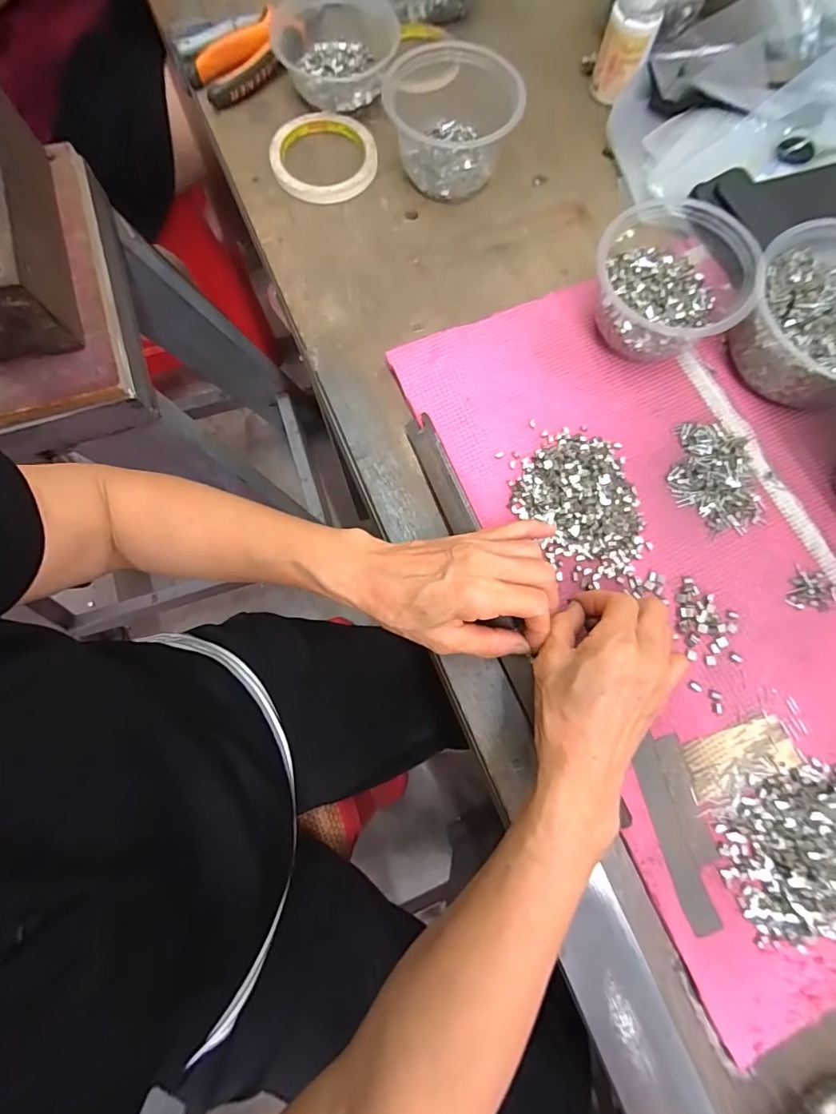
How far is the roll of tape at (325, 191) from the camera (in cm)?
43.1
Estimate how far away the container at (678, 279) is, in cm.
36.0
